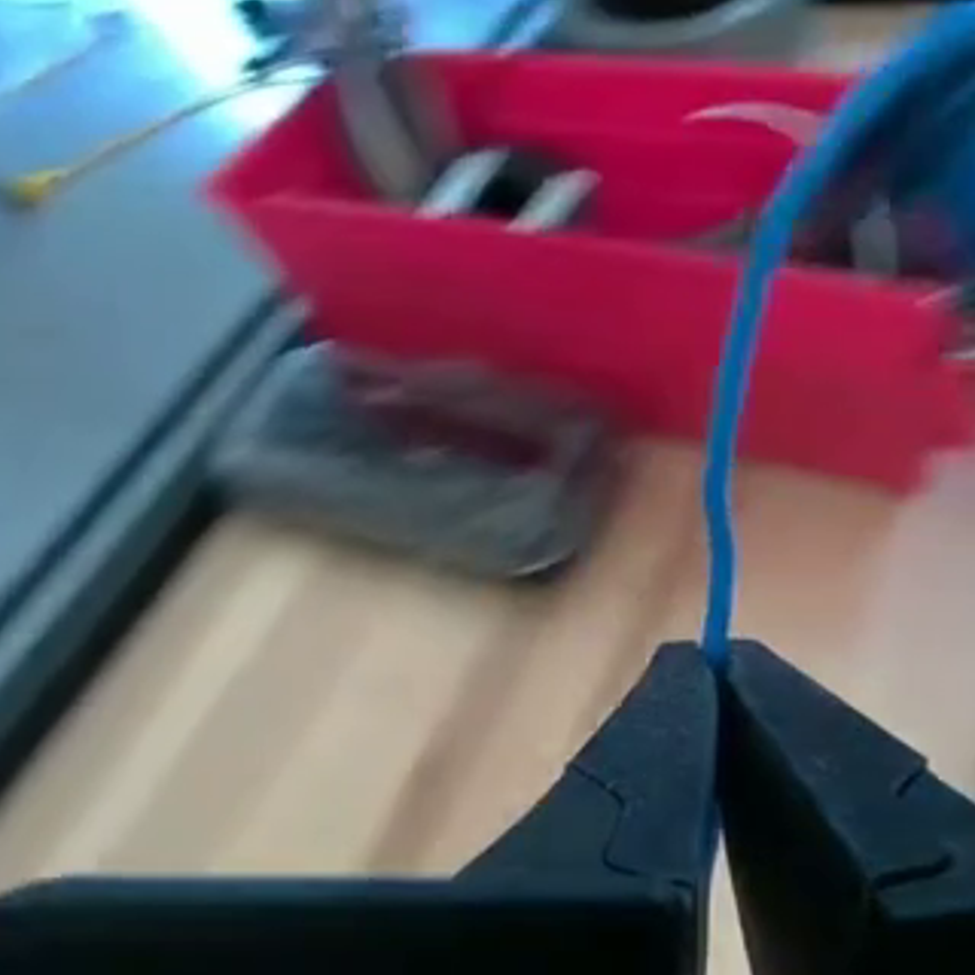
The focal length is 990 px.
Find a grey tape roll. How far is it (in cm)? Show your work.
Position in the image: (757, 22)
Endpoints: (559, 18), (808, 18)
Apparent span = 808 − 559 = 249 px
Actual span ≈ 12.4 cm
Distance from the camera = focal length × actual span / apparent span = 990 × 12.4 / 249 = 49.3 cm
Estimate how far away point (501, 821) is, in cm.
29.9
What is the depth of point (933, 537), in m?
0.325
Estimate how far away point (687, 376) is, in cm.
33.0
